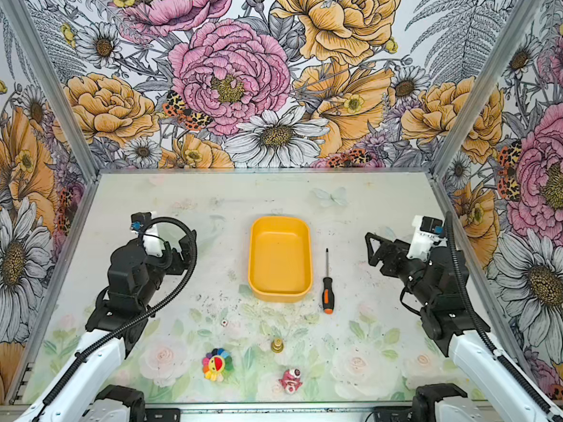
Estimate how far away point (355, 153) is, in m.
1.238
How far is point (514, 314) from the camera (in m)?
0.932
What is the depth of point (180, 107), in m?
1.095
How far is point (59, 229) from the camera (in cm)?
108.4
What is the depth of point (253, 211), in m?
1.140
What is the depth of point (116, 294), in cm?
61.8
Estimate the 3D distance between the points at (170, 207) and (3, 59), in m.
0.558
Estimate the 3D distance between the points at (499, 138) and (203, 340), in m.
0.939
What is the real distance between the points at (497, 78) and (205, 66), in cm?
79.1
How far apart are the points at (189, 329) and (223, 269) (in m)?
0.183
